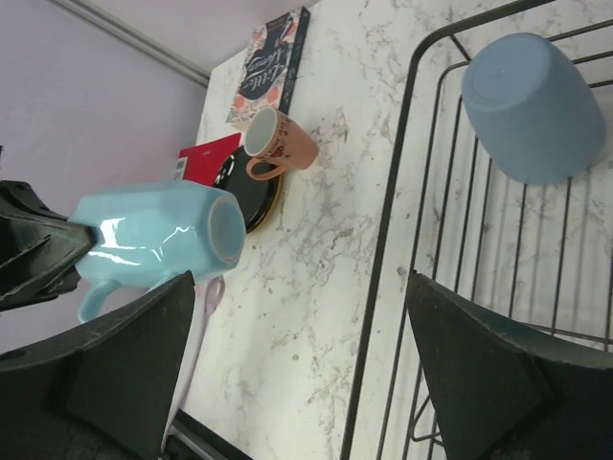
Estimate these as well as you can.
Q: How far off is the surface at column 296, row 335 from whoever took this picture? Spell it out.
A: four hundred seventy-seven millimetres
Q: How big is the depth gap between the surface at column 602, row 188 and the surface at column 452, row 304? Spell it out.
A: one hundred seventy-seven millimetres
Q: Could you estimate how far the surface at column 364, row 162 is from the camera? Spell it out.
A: four hundred sixty-four millimetres
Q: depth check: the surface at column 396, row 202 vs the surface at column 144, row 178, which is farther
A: the surface at column 144, row 178
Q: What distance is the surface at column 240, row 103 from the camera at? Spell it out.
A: six hundred sixty-three millimetres
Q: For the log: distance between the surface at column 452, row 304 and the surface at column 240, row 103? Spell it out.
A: six hundred twenty-eight millimetres
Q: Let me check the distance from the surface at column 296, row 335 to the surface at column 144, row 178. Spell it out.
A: five hundred forty millimetres
